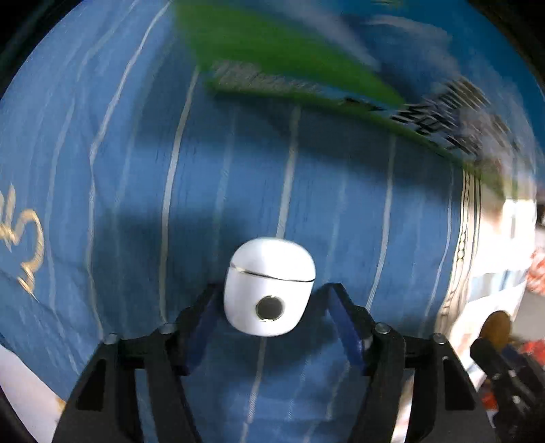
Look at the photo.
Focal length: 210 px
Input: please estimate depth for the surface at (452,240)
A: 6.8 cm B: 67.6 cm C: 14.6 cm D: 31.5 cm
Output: C: 14.6 cm
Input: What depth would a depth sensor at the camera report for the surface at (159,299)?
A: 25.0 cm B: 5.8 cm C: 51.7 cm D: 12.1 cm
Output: D: 12.1 cm
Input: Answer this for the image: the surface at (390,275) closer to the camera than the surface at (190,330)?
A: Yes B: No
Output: B: No
